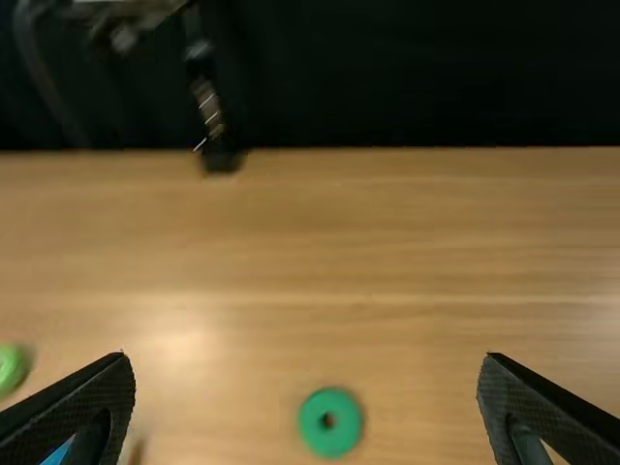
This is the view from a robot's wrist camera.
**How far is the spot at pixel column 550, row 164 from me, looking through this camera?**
20.1 in

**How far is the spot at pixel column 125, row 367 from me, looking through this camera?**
3.6 in

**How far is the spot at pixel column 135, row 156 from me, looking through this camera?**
22.4 in

